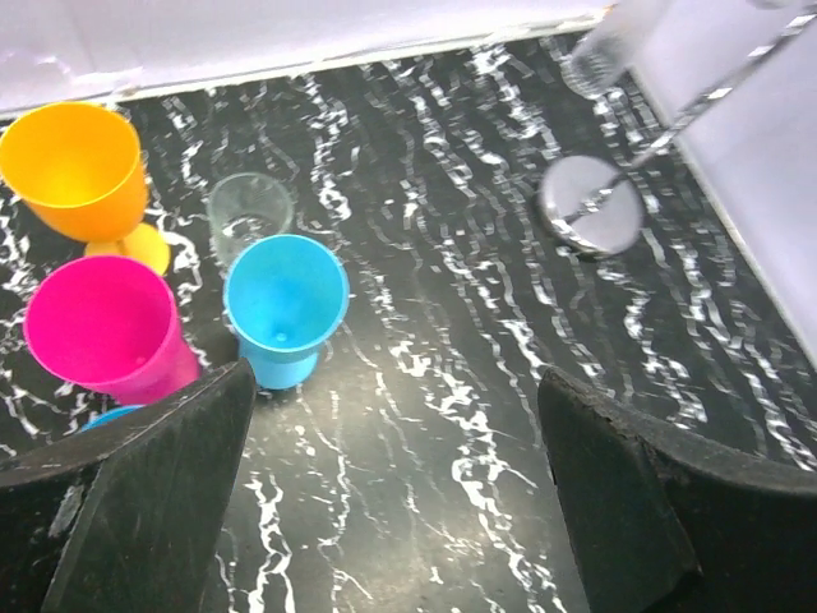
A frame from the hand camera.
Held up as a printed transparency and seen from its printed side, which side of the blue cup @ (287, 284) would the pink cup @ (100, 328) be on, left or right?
left
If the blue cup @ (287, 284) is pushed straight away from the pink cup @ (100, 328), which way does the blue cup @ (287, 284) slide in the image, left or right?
right
